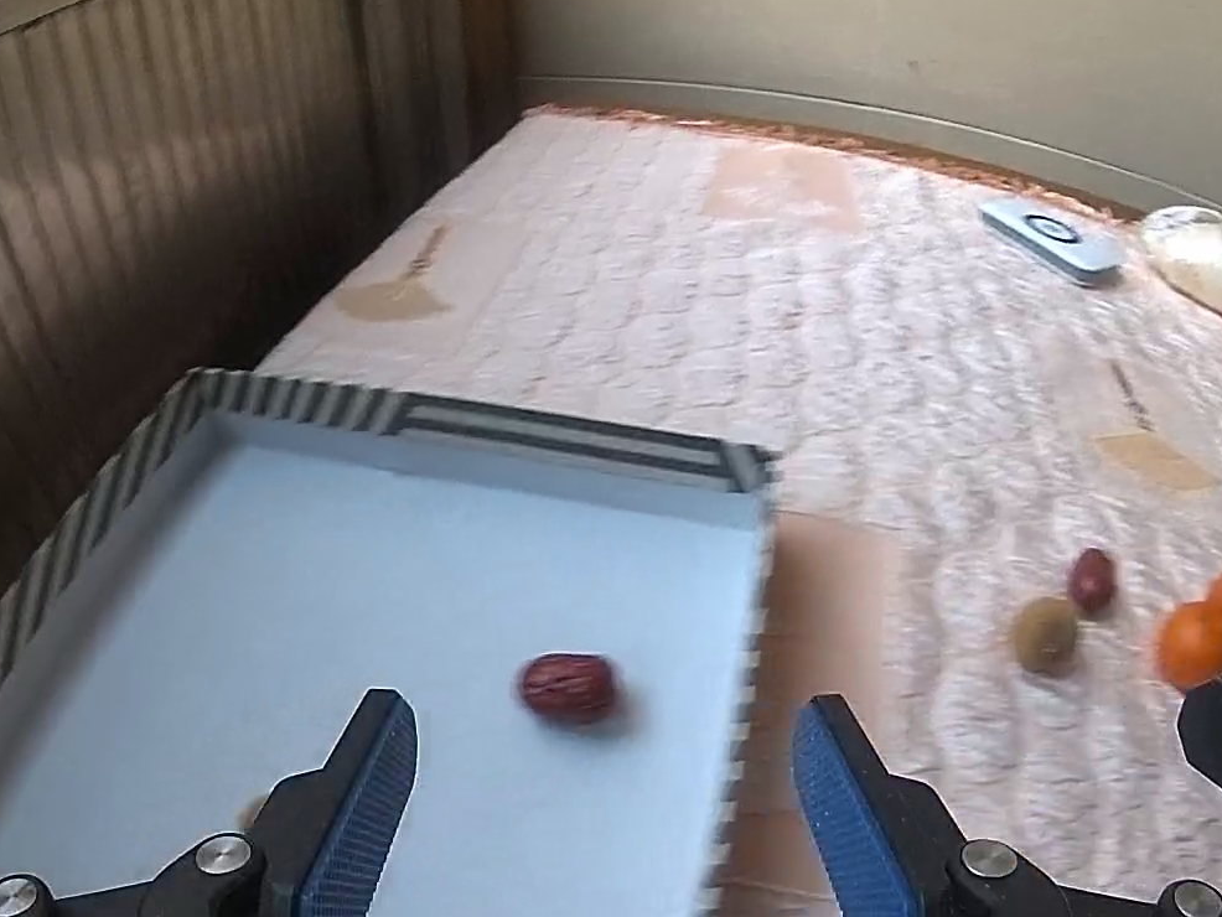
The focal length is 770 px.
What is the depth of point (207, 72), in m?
0.369
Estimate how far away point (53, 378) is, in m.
0.320
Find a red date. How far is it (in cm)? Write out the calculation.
Position in the image: (565, 688)
Opposite edges: (517, 688), (617, 688)
Span in pixels = 617 - 517 = 100 px
True span ≈ 2.7 cm
Depth = focal length * true span / span in pixels = 770 * 2.7 / 100 = 20.8 cm
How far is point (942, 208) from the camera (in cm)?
46.4
